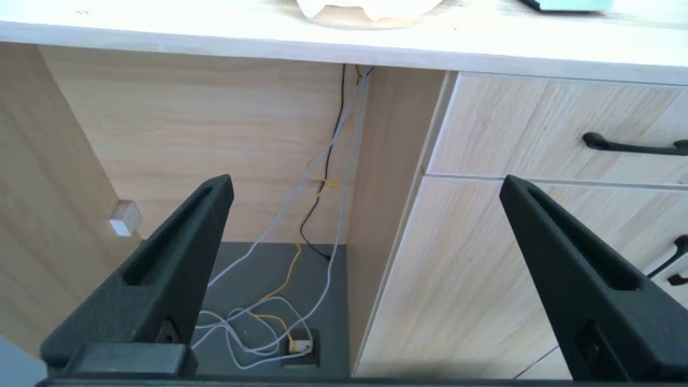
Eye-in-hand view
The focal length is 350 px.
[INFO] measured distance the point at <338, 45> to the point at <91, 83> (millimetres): 835
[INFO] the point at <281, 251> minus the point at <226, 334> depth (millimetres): 192
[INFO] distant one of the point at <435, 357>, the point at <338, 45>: point at <435, 357>
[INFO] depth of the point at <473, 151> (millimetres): 398
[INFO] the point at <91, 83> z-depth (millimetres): 869
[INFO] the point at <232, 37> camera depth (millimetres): 304
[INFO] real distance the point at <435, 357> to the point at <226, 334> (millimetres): 628
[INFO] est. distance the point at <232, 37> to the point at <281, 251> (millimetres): 1052
